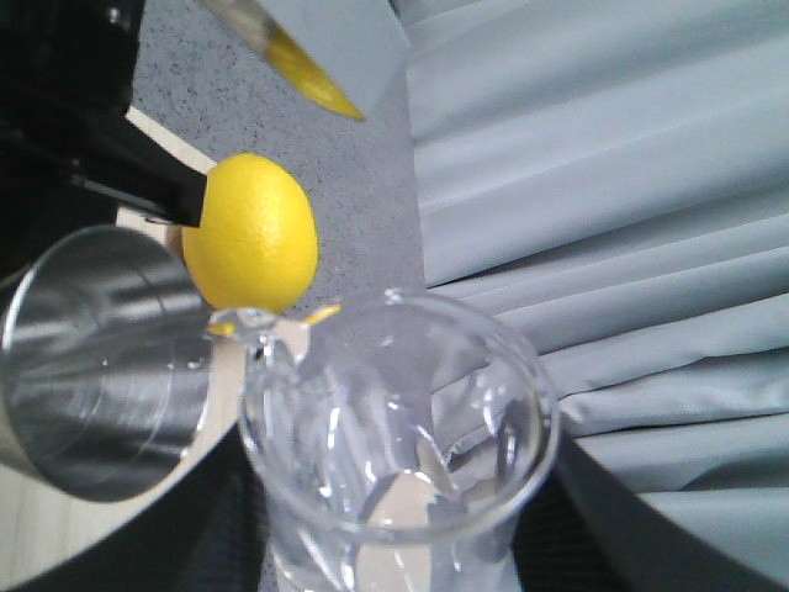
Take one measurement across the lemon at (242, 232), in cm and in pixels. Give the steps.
Actual size ≈ 6.2 cm
Edge pixels: (184, 232), (316, 232)
Size in pixels = 316 − 184 = 132 px
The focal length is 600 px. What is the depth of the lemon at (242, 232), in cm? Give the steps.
Depth = focal length × actual size ÷ size in pixels = 600 × 6.2 ÷ 132 = 28.2 cm
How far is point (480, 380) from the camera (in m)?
0.111
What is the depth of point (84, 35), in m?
0.119
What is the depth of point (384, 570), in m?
0.088
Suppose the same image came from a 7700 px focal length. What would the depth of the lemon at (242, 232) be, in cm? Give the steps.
Depth = focal length × actual size ÷ size in pixels = 7700 × 6.2 ÷ 132 = 361.7 cm
